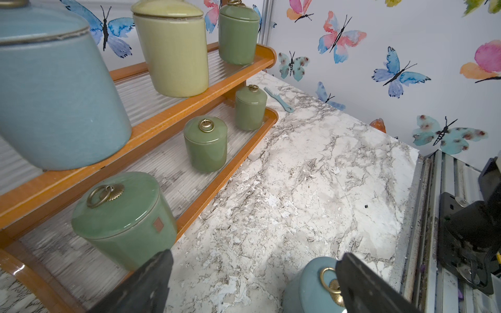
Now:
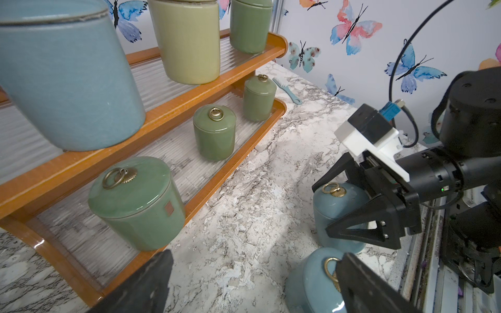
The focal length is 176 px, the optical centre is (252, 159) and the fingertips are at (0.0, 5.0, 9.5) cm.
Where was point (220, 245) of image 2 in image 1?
[214, 260]
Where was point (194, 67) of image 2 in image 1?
[182, 80]
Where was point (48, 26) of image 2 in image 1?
[23, 46]
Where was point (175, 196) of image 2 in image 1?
[165, 210]
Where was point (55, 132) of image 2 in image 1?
[33, 151]
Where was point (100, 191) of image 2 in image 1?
[84, 211]
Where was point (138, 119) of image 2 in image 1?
[124, 135]
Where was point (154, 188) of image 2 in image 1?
[143, 204]
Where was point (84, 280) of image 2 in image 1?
[67, 306]
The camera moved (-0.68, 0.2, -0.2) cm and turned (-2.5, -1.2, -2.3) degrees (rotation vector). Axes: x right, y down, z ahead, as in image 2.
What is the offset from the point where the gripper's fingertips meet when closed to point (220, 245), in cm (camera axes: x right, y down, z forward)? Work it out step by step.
Same point in image 1: (214, 260)
Lens distortion: small
With the camera's turn undone = (214, 260) rotated by (2.5, 1.2, 2.3) degrees = (215, 248)
Shift in x = 215 - 220 = -5 px, too small to triangulate
Estimated depth ~ 26.4 cm
Right of the camera ~ -4.8 cm
Down from the camera ~ 12.2 cm
Offset = (right, down, depth) - fingertips = (-4.8, 12.2, 26.4) - (0.0, 5.0, 9.5) = (-4.8, 7.2, 16.9) cm
Between the fingers? no
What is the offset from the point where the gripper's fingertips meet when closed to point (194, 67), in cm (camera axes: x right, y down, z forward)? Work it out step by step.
Same point in image 1: (182, 80)
Lens distortion: small
With the camera's turn undone = (182, 80) rotated by (2.5, 1.2, 2.3) degrees = (188, 69)
Shift in x = 188 - 194 = -6 px, too small to triangulate
Estimated depth ~ 22.0 cm
Right of the camera ~ -7.3 cm
Down from the camera ~ -10.7 cm
Offset = (right, down, depth) - fingertips = (-7.3, -10.7, 22.0) - (0.0, 5.0, 9.5) = (-7.3, -15.7, 12.5) cm
Between the fingers? no
